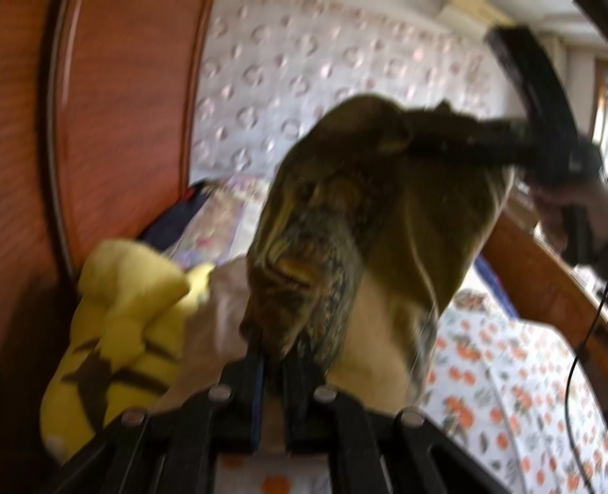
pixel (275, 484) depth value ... 0.126 meters
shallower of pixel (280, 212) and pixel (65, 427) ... Pixel (280, 212)
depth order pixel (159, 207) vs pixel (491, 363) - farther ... Pixel (159, 207)
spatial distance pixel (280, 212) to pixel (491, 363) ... 0.322 meters
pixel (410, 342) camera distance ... 0.148 meters
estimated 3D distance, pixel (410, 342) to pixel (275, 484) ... 0.120 meters
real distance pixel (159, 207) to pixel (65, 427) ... 0.812 meters
